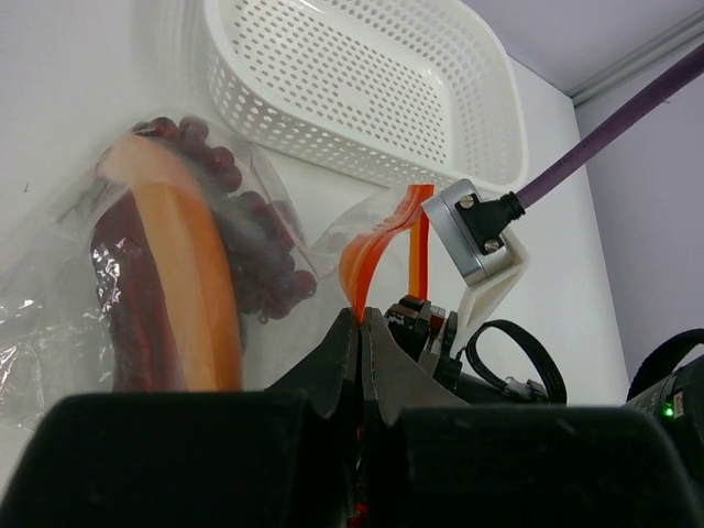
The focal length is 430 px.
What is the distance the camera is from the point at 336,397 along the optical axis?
0.243ft

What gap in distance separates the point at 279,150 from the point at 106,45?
150 millimetres

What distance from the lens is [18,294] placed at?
25.0 cm

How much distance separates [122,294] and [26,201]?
0.294ft

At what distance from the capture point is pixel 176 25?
1.199ft

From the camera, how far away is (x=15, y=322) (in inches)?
9.62

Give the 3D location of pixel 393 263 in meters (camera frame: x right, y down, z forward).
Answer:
(0.036, -0.001, 0.432)

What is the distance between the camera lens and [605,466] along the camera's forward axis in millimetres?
30

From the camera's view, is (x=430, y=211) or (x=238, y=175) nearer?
(x=430, y=211)

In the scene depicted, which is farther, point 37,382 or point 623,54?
point 623,54

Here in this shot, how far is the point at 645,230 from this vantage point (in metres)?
0.69

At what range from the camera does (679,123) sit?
679 mm

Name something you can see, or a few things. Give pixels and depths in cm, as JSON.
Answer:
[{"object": "hot dog", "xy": [191, 287], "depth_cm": 24.1}, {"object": "orange zip strip", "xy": [366, 253], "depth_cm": 14.5}]

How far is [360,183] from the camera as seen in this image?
1.413 feet

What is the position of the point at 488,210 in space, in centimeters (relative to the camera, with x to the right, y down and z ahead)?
(5.0, -2.1, 16.3)

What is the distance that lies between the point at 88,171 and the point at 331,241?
0.19m

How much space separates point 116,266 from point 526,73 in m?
0.71

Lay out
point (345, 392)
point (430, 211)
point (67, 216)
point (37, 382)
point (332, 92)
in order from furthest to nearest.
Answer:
point (332, 92), point (67, 216), point (37, 382), point (430, 211), point (345, 392)
